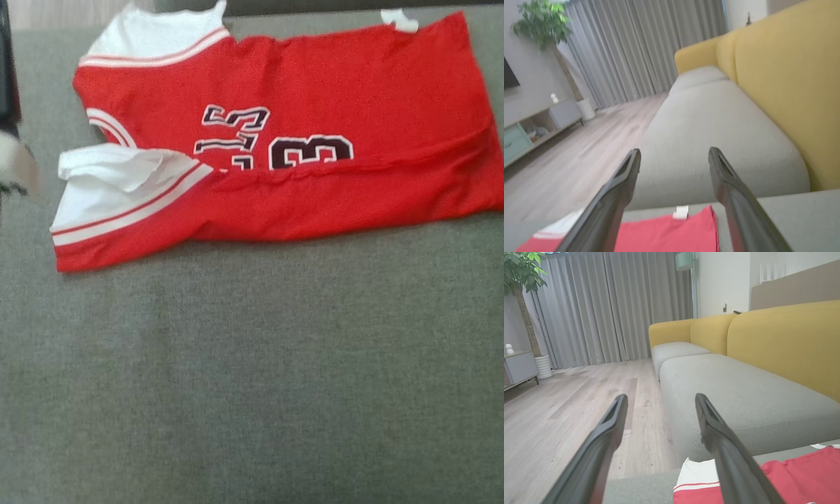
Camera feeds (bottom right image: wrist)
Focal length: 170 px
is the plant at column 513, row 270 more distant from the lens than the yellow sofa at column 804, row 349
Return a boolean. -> True
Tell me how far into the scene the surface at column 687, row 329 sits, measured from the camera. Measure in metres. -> 2.662
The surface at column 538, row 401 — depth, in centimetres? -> 171.4
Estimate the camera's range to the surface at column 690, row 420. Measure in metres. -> 0.576
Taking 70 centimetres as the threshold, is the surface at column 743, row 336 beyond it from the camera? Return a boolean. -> True
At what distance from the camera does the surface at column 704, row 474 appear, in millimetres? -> 326
